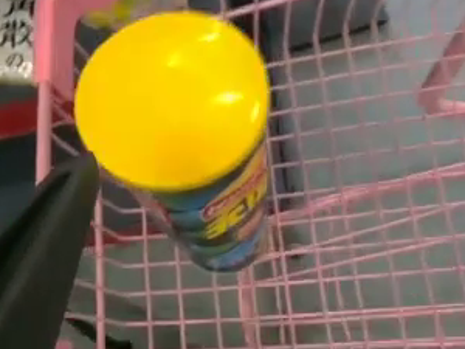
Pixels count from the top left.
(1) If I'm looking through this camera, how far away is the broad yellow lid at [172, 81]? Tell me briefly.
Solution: The broad yellow lid at [172, 81] sits 7 inches from the camera.
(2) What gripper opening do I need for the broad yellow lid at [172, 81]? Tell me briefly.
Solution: Side to side, the width of the broad yellow lid at [172, 81] is about 3 inches.
